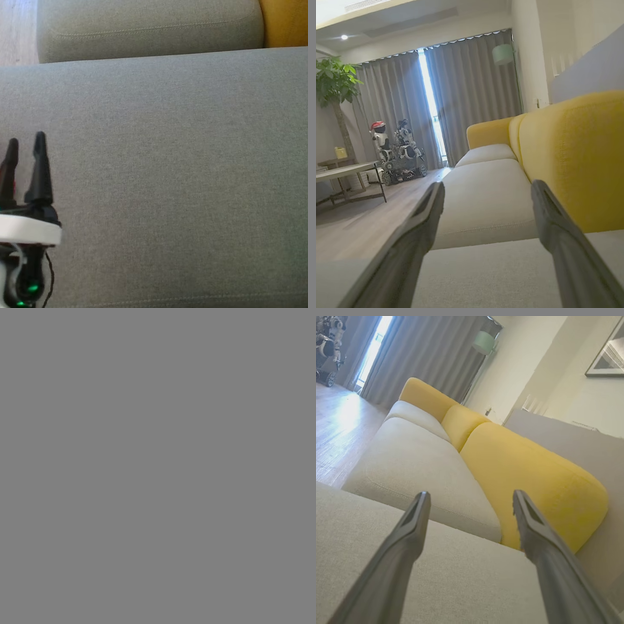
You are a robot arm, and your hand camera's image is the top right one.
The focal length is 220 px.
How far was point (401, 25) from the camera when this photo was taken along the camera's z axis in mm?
3598

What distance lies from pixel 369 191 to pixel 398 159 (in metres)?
0.678

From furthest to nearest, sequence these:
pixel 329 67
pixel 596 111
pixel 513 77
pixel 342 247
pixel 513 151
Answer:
pixel 513 77
pixel 329 67
pixel 513 151
pixel 342 247
pixel 596 111

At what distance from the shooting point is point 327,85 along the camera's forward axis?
10.542 ft

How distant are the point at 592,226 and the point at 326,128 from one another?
12.428 feet

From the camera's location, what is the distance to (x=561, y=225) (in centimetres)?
7.3

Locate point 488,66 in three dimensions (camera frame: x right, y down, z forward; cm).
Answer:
(31.8, -147.0, 374.6)

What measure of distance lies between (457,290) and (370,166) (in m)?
2.321

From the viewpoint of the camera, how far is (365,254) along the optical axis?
134.1cm

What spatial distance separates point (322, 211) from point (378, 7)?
105.92 inches

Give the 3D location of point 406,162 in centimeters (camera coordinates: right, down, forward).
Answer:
(-102.9, 14.1, 359.6)

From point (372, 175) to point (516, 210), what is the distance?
3481 mm

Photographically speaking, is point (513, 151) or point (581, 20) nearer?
point (581, 20)

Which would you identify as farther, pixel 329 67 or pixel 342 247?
pixel 329 67

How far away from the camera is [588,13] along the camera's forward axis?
1455 millimetres

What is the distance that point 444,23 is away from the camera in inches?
145.85

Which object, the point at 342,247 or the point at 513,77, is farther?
the point at 513,77

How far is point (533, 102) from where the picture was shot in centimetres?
256.7

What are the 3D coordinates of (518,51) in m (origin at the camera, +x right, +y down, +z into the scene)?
(0.698, -1.448, 3.110)

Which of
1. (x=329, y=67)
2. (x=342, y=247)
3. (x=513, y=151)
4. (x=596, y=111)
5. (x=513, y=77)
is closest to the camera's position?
(x=596, y=111)

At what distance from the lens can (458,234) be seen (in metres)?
0.671

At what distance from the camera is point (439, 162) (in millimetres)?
4048

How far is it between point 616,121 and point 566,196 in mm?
230
